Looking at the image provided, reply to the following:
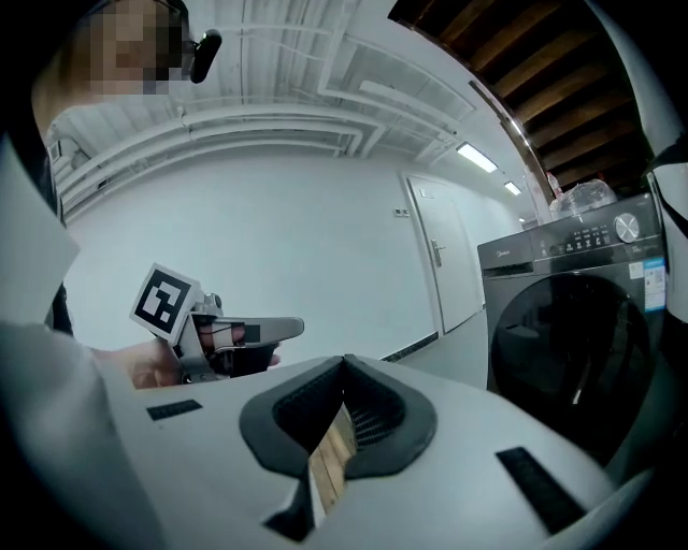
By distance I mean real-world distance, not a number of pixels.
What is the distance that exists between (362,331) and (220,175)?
1901 mm

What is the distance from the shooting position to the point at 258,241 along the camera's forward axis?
1171 millimetres

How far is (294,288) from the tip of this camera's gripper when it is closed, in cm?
117.7

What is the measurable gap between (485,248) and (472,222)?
250.6 centimetres

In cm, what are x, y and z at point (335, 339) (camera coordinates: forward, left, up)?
(127.1, 7.0, -51.4)

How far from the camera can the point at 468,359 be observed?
1109 millimetres

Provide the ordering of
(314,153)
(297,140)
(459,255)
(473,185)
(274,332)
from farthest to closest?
(473,185) > (459,255) > (314,153) > (297,140) > (274,332)

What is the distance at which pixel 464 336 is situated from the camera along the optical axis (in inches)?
58.52

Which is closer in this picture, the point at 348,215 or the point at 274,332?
the point at 274,332

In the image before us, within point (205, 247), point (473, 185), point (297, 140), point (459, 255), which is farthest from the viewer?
point (473, 185)

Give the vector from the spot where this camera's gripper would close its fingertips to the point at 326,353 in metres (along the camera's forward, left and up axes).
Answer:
(1.119, 0.139, -0.565)

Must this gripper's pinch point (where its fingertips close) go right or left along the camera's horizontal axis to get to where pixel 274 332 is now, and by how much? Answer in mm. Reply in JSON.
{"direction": "left", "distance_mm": 71}

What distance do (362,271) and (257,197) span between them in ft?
3.693

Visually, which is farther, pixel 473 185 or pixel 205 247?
pixel 473 185

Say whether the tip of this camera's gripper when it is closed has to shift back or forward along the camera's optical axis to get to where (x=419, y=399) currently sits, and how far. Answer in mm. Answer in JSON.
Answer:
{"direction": "back", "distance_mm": 47}

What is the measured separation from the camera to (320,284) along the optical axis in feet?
4.240

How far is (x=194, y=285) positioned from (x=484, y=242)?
11.171 feet

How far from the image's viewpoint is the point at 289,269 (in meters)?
1.227

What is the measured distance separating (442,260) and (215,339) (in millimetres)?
2131

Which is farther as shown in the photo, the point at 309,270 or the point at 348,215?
the point at 348,215

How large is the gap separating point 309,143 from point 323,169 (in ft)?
0.939

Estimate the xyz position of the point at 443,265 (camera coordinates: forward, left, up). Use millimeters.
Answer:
(1783, -1197, 136)

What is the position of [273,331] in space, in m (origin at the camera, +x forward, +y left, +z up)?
(0.169, 0.080, -0.061)

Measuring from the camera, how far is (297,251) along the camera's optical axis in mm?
1262

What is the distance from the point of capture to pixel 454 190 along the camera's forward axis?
2162 mm

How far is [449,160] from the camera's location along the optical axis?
2.165 m

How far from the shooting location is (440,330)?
1.659 meters
